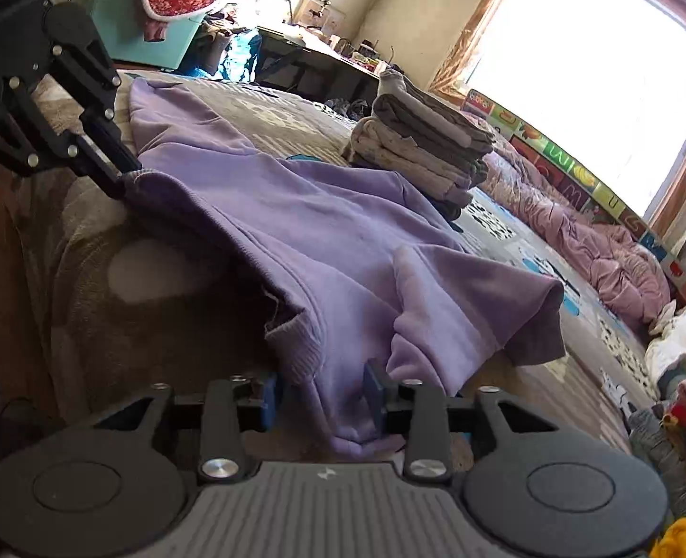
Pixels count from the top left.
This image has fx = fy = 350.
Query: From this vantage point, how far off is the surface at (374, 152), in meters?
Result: The surface at (374, 152) sits about 0.585 meters away.
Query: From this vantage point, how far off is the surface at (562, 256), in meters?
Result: The surface at (562, 256) sits about 1.245 meters away.
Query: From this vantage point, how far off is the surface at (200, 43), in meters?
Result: The surface at (200, 43) sits about 1.070 meters away.
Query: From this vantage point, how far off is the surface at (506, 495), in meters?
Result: The surface at (506, 495) sits about 0.044 meters away.
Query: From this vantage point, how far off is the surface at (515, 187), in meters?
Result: The surface at (515, 187) sits about 1.377 meters away.
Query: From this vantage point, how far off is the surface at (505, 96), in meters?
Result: The surface at (505, 96) sits about 1.645 meters away.
